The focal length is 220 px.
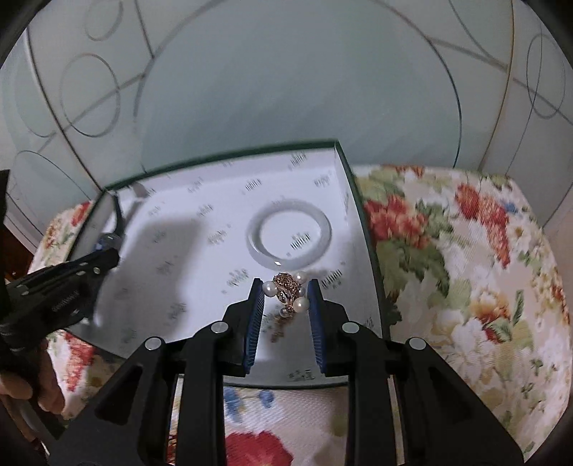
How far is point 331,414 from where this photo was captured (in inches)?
3.99

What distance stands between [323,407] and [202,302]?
119 mm

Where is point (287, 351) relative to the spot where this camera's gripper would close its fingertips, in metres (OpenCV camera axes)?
(0.000, 0.043, 0.002)

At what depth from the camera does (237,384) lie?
94 millimetres

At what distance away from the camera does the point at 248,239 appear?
19.0 cm

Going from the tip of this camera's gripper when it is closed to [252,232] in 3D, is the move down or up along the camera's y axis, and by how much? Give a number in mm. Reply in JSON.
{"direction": "up", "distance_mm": 36}

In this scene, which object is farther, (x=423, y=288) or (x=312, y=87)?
(x=312, y=87)

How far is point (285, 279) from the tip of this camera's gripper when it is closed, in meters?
0.008

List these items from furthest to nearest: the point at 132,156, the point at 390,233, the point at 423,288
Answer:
1. the point at 132,156
2. the point at 390,233
3. the point at 423,288

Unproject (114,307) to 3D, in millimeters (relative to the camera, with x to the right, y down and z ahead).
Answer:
(-173, 76, 162)

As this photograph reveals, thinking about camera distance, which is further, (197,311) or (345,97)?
(345,97)

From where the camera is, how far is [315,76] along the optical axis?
194 mm

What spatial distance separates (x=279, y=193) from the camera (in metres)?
0.219

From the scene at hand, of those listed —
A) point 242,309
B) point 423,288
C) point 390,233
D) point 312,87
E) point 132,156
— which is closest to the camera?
point 242,309

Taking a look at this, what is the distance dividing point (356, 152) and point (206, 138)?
7.85 inches

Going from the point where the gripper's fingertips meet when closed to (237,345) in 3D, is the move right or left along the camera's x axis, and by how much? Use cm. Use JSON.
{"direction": "left", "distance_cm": 1.9}

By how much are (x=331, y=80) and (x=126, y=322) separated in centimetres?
32.1

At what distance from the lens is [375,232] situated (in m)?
0.180

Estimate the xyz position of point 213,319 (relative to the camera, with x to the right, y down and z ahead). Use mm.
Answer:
(-55, 66, 150)

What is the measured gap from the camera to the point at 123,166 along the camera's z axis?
29.0 cm

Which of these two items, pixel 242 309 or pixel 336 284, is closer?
pixel 242 309

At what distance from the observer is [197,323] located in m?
0.149

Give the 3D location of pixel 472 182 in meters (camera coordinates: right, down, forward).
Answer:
(0.237, -0.062, 0.201)

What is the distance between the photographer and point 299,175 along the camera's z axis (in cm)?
23.2

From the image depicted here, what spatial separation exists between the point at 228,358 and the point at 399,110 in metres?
0.289

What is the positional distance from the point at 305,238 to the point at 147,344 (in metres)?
0.144
